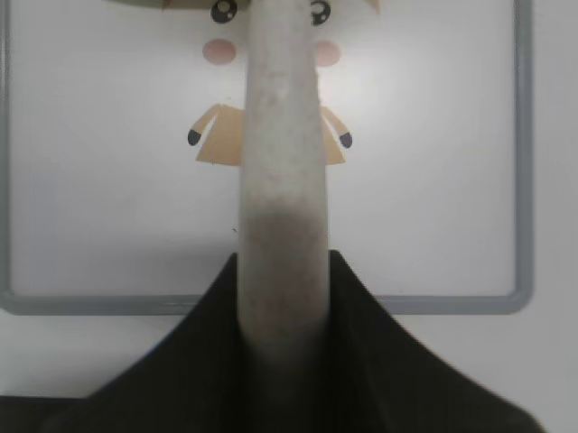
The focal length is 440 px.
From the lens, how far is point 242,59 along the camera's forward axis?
0.598ft

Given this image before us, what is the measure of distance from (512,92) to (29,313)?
0.222 metres

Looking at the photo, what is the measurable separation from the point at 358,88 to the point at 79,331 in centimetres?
15.7

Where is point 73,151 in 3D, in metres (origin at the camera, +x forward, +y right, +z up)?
(0.183, -0.089, 0.020)

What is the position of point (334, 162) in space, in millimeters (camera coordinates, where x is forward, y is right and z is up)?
(184, 18, 15)

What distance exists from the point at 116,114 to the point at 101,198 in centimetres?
3.5

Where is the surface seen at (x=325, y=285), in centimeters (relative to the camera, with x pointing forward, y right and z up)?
(8.8, 0.7, -1.7)

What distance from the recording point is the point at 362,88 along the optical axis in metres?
0.183

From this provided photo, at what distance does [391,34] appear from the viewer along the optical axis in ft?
0.601

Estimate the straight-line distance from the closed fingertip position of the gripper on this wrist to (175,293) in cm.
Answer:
8.1

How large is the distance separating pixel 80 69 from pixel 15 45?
28mm

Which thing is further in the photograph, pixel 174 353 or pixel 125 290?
pixel 125 290

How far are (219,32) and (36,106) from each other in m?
0.081

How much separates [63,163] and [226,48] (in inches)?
3.22

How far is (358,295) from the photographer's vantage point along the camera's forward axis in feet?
0.310

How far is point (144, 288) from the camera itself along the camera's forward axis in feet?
0.607

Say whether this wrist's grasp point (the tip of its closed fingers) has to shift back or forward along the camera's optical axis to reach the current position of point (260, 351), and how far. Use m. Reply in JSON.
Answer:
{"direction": "back", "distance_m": 0.038}

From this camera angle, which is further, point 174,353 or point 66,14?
point 66,14

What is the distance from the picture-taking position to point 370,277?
18.6cm

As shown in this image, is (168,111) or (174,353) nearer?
(174,353)

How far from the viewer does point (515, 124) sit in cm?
18.5

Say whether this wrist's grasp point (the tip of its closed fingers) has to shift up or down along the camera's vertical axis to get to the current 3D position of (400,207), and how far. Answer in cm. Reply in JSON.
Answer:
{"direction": "up", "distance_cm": 2.2}

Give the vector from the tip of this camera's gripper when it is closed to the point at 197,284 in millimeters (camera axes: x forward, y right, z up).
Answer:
(64, -38, -10)

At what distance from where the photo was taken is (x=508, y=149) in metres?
0.185

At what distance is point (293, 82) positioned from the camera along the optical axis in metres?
0.086
